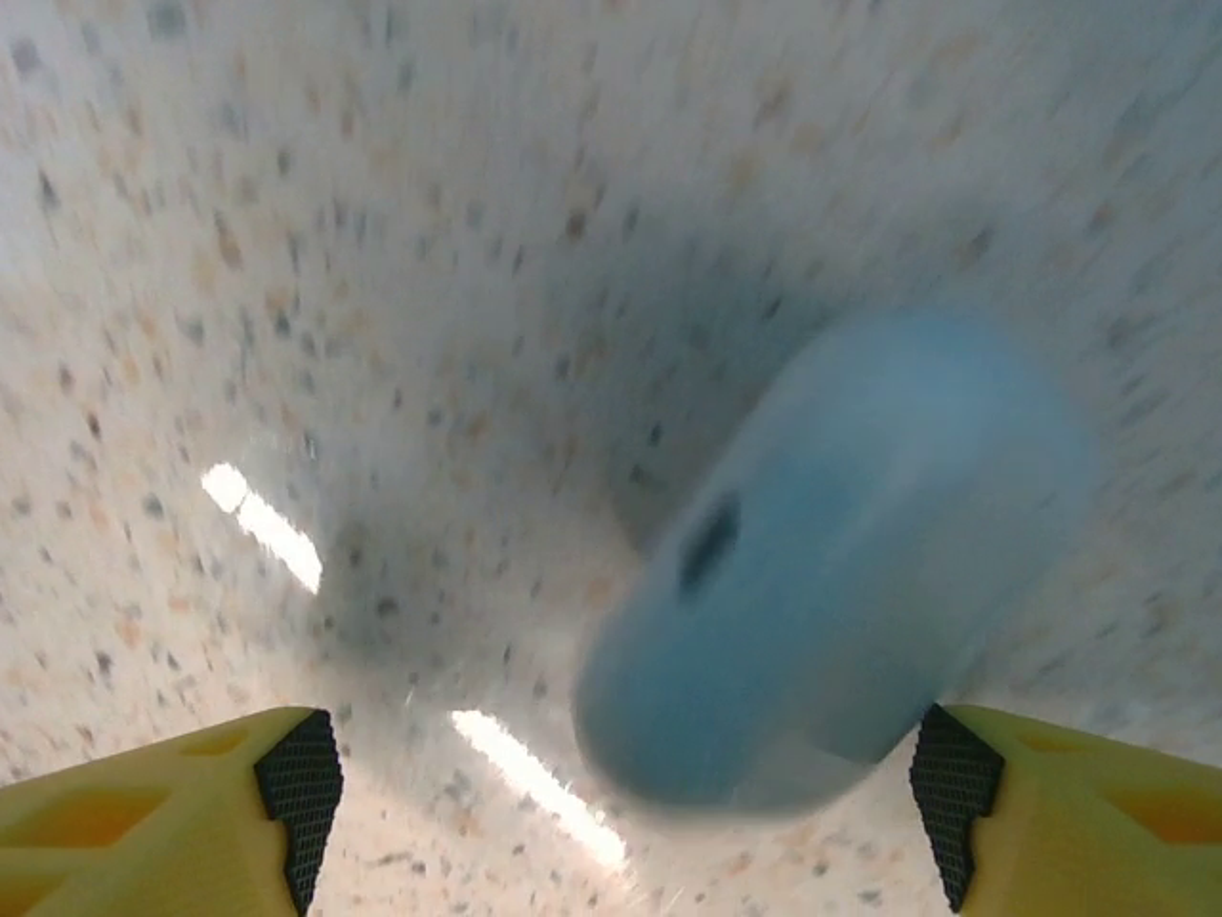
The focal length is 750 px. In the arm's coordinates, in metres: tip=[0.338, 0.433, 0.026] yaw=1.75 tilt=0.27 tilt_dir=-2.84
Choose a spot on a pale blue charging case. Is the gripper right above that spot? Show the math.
Pale blue charging case: pixel (841, 575)
Where the gripper would land: (627, 695)
Gap right in the image ≈ 0.025 m
Gap up in the image ≈ 0.022 m
Image right, in the arm's axes = (cos(yaw), sin(yaw)) = (cos(1.75), sin(1.75)) = (-0.178, 0.984)
Image up, in the arm's axes = (-sin(yaw), cos(yaw)) = (-0.984, -0.178)
Move = gap right * image right + gap up * image up = 0.025 * (-0.178, 0.984) + 0.022 * (-0.984, -0.178) = (-0.026, 0.021) m
New position = tip + move = (0.338, 0.433) + (-0.026, 0.021) = (0.312, 0.454) m
Length of the move = sqrt((-0.026)^2 + 0.021^2) = 0.033 m
Lined up (within 0.02 m)? 0.033 >= 0.02, so no
